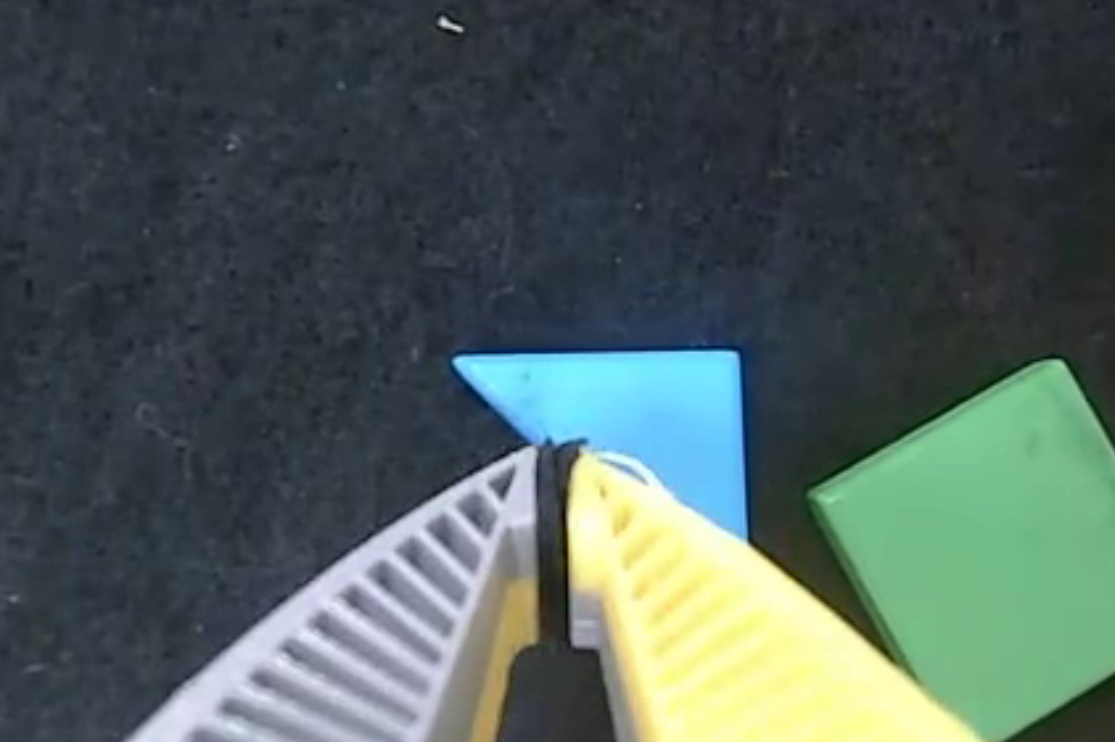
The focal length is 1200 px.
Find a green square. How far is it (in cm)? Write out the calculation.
Pixel: (1002, 547)
Opposite edges: (932, 424), (1084, 690)
Span in pixels = √((1084 - 932)² + (690 - 424)²) = 306 px
Actual span ≈ 3.5 cm
Depth = focal length × actual span / span in pixels = 1200 × 3.5 / 306 = 13.7 cm
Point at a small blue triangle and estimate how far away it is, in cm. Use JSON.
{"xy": [651, 407], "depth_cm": 14.1}
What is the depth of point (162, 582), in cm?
14.2
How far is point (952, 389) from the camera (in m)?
0.150
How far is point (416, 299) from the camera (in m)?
0.148
